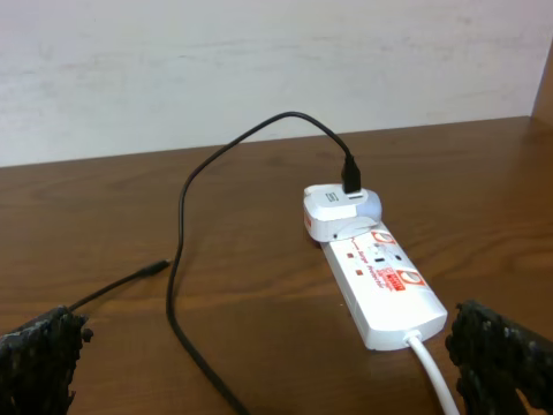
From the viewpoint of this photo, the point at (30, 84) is 50.6 centimeters away.
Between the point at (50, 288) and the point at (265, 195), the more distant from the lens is the point at (265, 195).
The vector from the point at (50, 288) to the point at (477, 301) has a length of 37.8 centimeters.
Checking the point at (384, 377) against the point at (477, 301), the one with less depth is the point at (384, 377).
